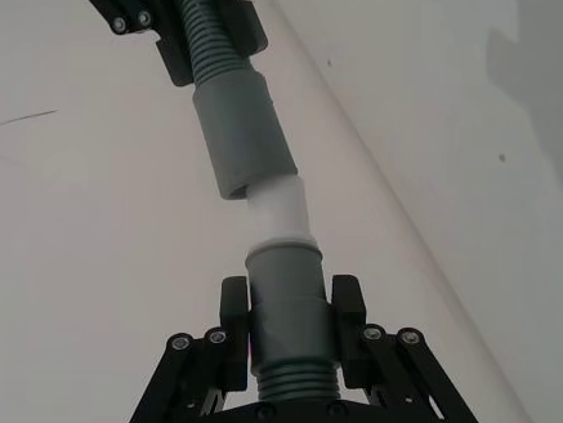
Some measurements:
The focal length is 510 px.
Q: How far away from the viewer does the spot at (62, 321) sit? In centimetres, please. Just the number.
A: 50.8
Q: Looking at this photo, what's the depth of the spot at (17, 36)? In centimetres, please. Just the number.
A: 64.6
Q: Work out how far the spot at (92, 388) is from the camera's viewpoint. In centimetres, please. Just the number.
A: 48.3
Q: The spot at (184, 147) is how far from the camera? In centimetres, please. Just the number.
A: 59.7
